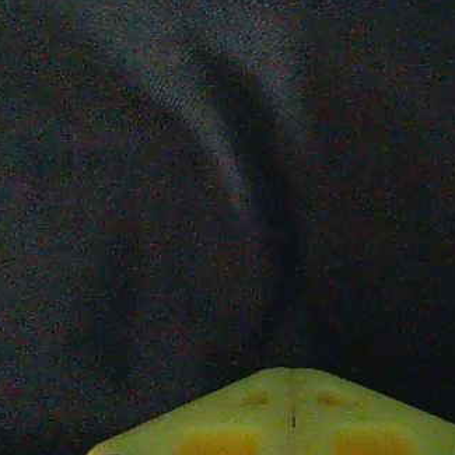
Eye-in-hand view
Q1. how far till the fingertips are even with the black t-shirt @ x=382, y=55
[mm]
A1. 38 millimeters

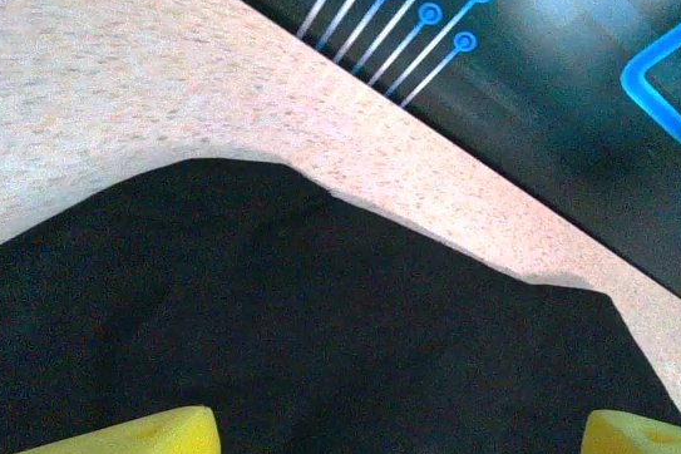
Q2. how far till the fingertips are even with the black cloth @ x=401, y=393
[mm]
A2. 159 millimeters

